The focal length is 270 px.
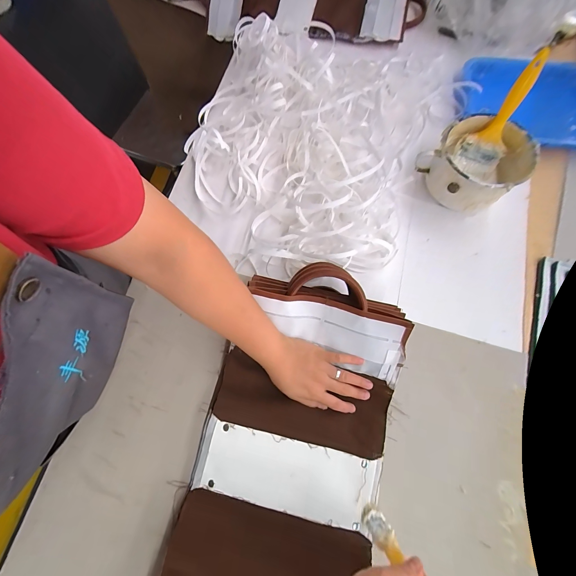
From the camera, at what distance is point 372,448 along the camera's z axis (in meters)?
0.38

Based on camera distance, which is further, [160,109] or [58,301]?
[160,109]

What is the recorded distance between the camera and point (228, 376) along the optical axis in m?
0.40

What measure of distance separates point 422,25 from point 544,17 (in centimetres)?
22.1

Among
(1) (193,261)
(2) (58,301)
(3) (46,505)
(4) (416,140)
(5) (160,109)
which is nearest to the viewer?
(2) (58,301)

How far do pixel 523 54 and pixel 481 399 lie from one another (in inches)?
27.09

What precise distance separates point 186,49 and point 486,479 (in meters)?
1.27

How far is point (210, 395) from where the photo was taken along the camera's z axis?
425mm

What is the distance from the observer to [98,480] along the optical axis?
0.39m

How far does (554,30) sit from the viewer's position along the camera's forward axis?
1.696 ft

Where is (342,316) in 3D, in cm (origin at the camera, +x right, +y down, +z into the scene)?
(7.5, 3.8, 37.3)

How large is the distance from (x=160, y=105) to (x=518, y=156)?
1.18 meters

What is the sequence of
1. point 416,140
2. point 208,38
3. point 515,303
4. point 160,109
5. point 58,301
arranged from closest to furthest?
point 58,301 < point 515,303 < point 416,140 < point 208,38 < point 160,109

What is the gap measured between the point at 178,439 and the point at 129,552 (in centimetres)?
14.8

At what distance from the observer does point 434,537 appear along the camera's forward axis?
369mm

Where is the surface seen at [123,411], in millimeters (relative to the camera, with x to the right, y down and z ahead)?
(-251, 188, 417)

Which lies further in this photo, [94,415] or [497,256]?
[497,256]

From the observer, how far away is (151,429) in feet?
1.35

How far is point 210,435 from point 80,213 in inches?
13.11

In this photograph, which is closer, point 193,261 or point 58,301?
point 58,301

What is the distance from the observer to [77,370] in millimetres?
201

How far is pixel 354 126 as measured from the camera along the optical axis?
512mm

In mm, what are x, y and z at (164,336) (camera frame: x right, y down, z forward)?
(-206, 80, 456)
